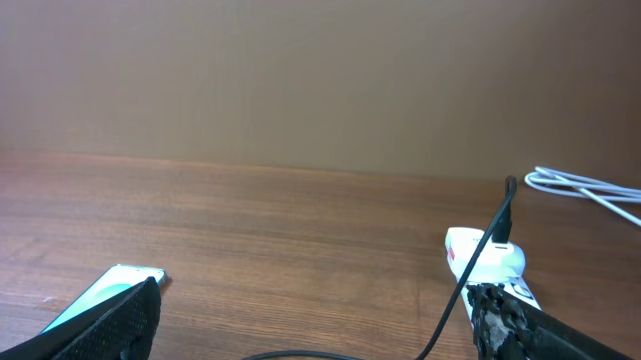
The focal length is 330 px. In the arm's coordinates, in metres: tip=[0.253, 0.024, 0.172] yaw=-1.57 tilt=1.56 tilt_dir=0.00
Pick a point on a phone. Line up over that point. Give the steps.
Phone: pixel (123, 276)
Where the gripper would land: below the image
Error right in the image ≈ -0.207 m
Error up in the image ≈ 0.198 m
Image right, in the arm's axes = (cos(yaw), sin(yaw)) = (cos(-1.57), sin(-1.57)) = (0.001, -1.000)
Image up, in the arm's axes = (-sin(yaw), cos(yaw)) = (1.000, 0.001)
Move = error right * image right + error up * image up = -0.207 * (0.001, -1.000) + 0.198 * (1.000, 0.001) = (0.198, 0.207) m
New position = tip + move = (0.253, 0.024) + (0.198, 0.207) = (0.451, 0.231) m
Distance to move = sqrt(0.198^2 + 0.207^2) = 0.286 m
Already lined up (within 0.02 m)? 0.286 >= 0.02, so no
